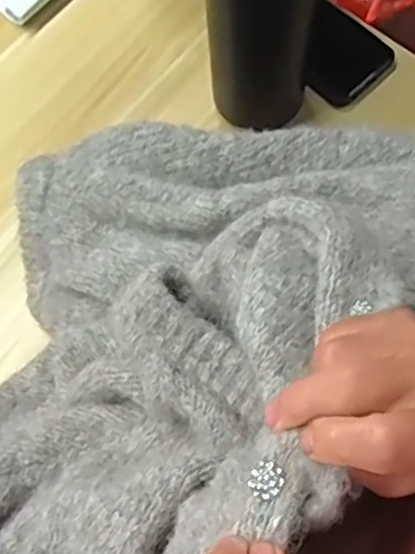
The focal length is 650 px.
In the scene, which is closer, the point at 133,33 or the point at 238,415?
the point at 238,415

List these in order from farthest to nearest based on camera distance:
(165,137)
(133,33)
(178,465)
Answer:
(133,33)
(165,137)
(178,465)

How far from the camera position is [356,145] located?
18.74 inches

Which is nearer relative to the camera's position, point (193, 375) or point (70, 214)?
point (193, 375)

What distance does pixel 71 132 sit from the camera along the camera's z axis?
0.653 m

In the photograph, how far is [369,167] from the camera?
1.504ft

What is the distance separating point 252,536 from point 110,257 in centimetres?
28.9

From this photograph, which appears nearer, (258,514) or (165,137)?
(258,514)

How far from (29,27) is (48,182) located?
22.6 cm

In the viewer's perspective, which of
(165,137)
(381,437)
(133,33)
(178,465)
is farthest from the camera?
(133,33)

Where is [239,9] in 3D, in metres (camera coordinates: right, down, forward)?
(0.024, -0.188, 0.501)

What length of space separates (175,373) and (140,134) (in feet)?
0.691

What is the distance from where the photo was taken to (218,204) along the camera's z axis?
46.5 cm

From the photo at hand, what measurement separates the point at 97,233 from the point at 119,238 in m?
0.020

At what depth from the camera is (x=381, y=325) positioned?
0.259m

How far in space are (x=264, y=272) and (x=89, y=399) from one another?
6.25 inches

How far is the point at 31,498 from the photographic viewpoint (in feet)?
1.333

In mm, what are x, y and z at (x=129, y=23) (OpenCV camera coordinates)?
(-73, -236, 669)

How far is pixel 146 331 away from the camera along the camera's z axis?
1.187ft

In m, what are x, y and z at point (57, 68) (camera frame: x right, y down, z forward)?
(-0.141, -0.192, 0.660)

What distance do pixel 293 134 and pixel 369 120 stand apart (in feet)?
0.583

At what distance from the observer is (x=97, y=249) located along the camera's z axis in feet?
1.627

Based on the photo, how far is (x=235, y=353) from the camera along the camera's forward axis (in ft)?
1.125
